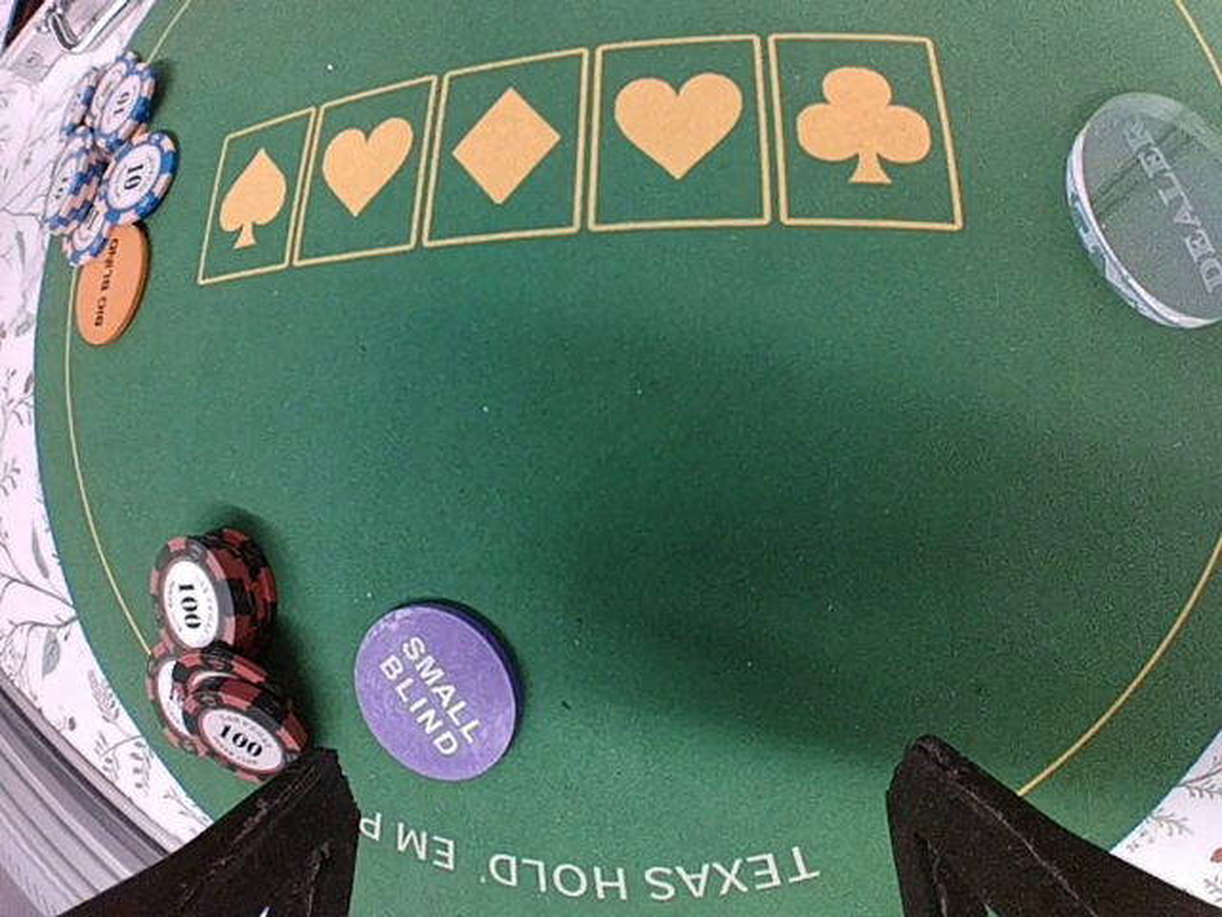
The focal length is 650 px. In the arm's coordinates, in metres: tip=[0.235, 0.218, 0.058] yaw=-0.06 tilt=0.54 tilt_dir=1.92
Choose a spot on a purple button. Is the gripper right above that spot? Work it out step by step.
Purple button: at (434, 677)
Going straight down, the gripper lands at: (670, 696)
Offset right in the image ≈ -0.058 m
Offset up in the image ≈ 0.002 m
Image right, in the arm's axes = (cos(yaw), sin(yaw)) = (cos(-0.06), sin(-0.06)) = (0.998, -0.060)
Image up, in the arm's axes = (-sin(yaw), cos(yaw)) = (0.060, 0.998)
Move = offset right * image right + offset up * image up = -0.058 * (0.998, -0.060) + 0.002 * (0.060, 0.998) = (-0.058, 0.005) m
Goal = tip + move = (0.235, 0.218) + (-0.058, 0.005) = (0.177, 0.223) m
Length of the move = sqrt((-0.058)^2 + 0.005^2) = 0.058 m
Lined up (within 0.02 m)? 0.058 >= 0.02, so no
